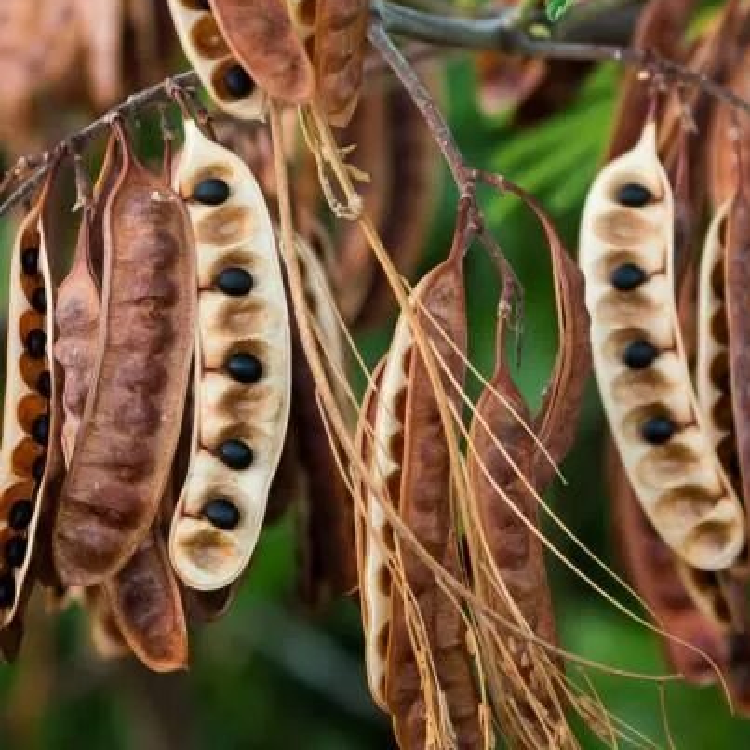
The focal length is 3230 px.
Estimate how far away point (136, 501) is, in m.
0.51
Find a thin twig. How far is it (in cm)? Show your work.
Pixel: (451, 155)
Opposite edges: (380, 13), (518, 334)
Size in the image = √((518 - 380)² + (334 - 13)²) = 349 px
Actual size ≈ 5.6 cm
Depth = focal length × actual size / size in the image = 3230 × 5.6 / 349 = 51.8 cm
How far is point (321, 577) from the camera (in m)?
0.59
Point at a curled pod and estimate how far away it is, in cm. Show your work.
Pixel: (229, 365)
Opposite edges: (226, 585), (233, 153)
Size in the image = √((233 - 226)² + (585 - 153)²) = 432 px
Actual size ≈ 6.9 cm
Depth = focal length × actual size / size in the image = 3230 × 6.9 / 432 = 51.6 cm
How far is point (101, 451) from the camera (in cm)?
51.0
